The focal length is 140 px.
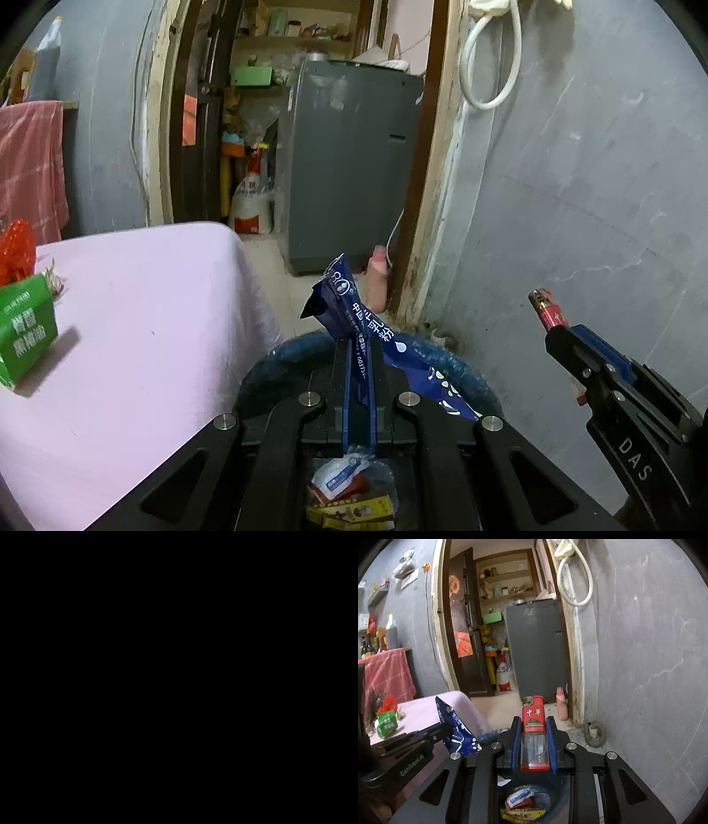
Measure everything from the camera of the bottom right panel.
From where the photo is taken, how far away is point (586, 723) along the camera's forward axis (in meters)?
0.775

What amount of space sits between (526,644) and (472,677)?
83.7 centimetres

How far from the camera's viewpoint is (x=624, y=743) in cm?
46.7

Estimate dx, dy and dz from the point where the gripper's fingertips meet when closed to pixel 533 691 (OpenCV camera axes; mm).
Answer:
(13, 17, 967)

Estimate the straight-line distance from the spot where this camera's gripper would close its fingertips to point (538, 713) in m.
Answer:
0.021

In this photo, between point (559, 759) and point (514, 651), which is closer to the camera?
point (559, 759)

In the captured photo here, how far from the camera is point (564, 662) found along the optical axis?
1039 millimetres

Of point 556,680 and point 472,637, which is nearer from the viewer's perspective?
point 556,680

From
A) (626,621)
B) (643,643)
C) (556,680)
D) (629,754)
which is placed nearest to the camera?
(643,643)

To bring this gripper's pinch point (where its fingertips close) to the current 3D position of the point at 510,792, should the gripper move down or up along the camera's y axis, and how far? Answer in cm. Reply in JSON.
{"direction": "down", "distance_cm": 33.6}

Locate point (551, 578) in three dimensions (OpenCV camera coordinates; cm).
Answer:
(21.6, -112.7, 108.6)

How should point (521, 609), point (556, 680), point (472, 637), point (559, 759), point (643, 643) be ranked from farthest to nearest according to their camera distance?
point (472, 637) > point (556, 680) > point (521, 609) > point (643, 643) > point (559, 759)

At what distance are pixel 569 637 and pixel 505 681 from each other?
1055 millimetres

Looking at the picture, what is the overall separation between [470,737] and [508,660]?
1.453 m

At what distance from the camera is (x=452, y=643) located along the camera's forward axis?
66.0 cm

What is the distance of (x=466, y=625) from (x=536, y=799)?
156.3cm

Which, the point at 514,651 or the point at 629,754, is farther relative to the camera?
the point at 514,651

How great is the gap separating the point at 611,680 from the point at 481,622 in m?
1.510

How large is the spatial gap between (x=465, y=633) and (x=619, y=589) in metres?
1.430

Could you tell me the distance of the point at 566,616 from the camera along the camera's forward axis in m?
0.602

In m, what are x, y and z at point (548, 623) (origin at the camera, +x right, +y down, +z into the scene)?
(0.130, -0.463, 0.928)

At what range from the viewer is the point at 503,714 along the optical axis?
1123mm

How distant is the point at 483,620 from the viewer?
1493mm

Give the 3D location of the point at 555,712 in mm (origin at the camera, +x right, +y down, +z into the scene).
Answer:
(180, 211, 1008)

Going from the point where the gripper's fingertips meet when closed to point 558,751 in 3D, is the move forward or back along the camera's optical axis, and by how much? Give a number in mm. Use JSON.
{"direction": "back", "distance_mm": 61}

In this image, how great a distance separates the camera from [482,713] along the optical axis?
1.182 metres

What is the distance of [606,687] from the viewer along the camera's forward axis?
59.8 centimetres
